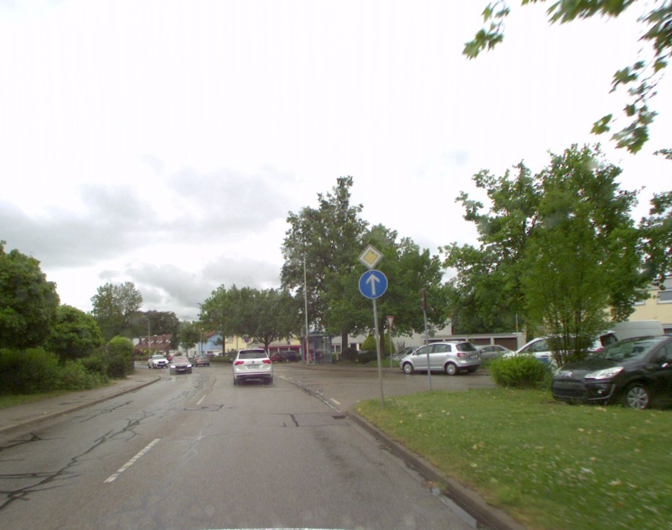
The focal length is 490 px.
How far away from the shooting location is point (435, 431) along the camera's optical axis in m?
7.06

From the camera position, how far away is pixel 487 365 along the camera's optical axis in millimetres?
15060

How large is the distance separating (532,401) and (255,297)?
51935mm

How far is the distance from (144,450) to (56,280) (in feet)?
39.9

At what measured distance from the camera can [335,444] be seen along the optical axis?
23.7ft

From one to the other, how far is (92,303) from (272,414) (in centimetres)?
6398

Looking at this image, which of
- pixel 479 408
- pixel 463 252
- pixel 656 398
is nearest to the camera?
pixel 479 408

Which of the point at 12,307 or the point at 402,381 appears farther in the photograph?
the point at 402,381

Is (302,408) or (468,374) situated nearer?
(302,408)

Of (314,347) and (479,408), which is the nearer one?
(479,408)

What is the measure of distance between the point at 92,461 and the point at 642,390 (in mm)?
9937

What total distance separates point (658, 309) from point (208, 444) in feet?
141

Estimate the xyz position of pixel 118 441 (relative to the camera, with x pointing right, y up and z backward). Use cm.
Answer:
(-379, -300, -768)

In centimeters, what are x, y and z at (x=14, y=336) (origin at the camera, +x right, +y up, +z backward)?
(-1095, -232, -1498)

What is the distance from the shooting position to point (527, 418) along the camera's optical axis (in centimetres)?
777

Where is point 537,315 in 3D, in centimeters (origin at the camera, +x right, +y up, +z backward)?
(527, -142, -1405)

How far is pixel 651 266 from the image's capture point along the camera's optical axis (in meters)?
21.1

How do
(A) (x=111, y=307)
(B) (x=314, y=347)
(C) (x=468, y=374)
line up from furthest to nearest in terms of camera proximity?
(A) (x=111, y=307), (B) (x=314, y=347), (C) (x=468, y=374)

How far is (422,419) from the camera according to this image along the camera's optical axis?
815 centimetres

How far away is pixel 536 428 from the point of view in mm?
6892

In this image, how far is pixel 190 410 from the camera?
11.8 meters

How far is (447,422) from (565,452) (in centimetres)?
234

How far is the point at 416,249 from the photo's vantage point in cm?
3389
